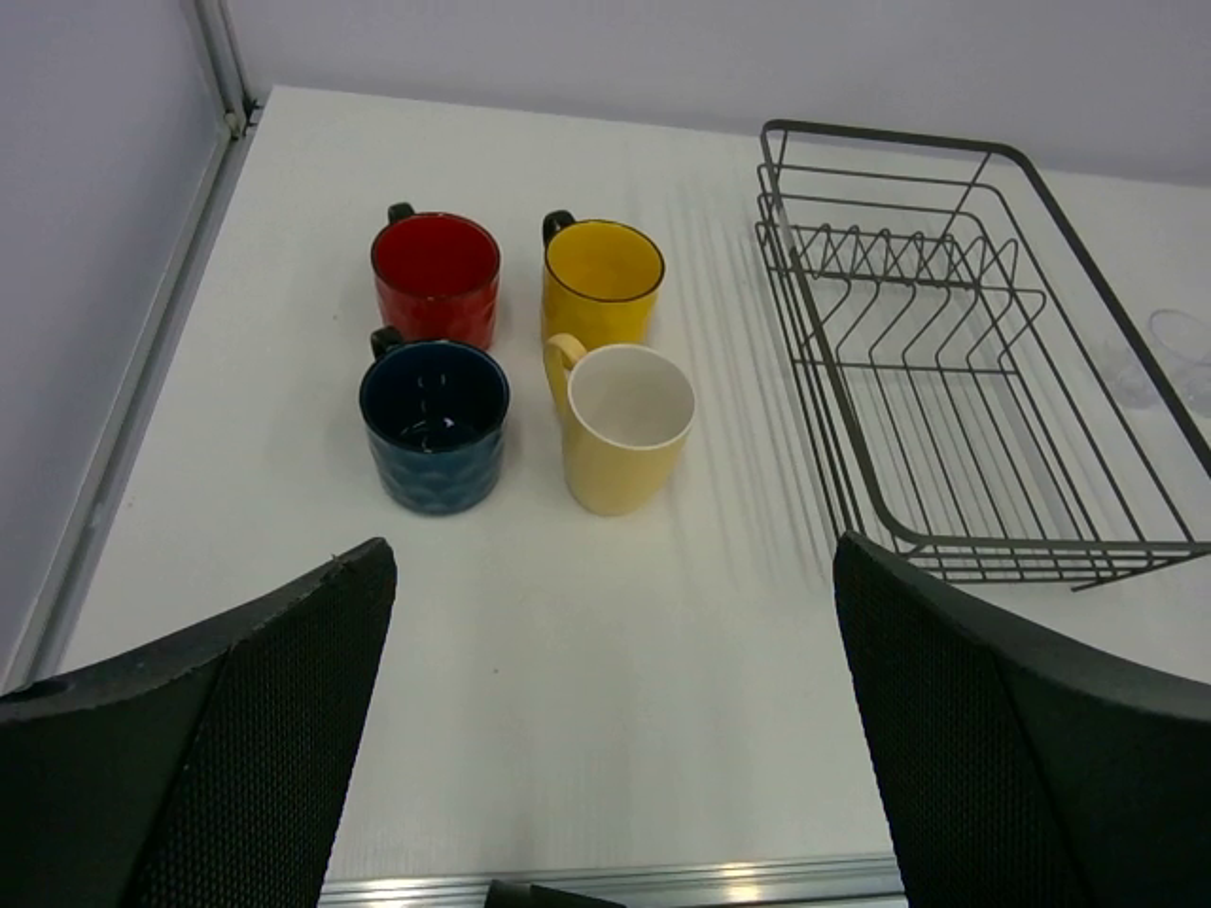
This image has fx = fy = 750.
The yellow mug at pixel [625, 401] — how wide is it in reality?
84 mm
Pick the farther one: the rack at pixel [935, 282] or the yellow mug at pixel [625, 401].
the rack
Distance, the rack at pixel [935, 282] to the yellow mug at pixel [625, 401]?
369 mm
